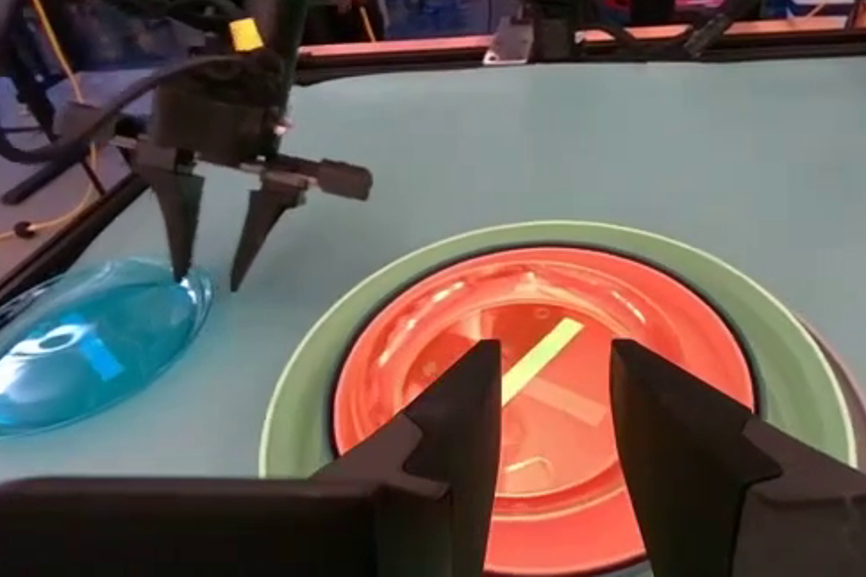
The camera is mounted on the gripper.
Along where the gripper points, the separation between its tips and the translucent cyan plate at (75, 345) is 0.231 m.
Compared with the jaws, the translucent cyan plate at (75, 345) is off to the left.
